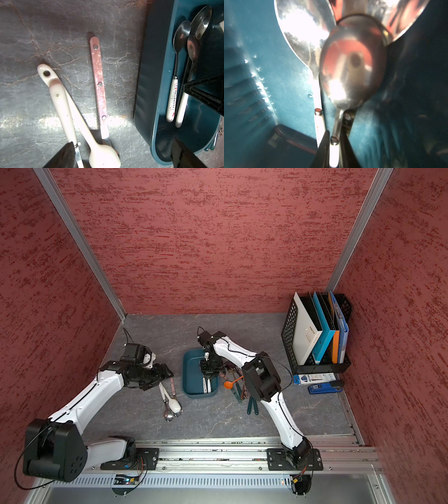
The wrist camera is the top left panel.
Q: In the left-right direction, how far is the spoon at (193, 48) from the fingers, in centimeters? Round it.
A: right 13 cm
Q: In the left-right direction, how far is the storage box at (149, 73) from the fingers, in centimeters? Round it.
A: right 4 cm
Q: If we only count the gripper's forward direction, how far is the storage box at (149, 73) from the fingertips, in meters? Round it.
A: 0.09 m
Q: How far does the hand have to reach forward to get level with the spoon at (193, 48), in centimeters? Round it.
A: 17 cm
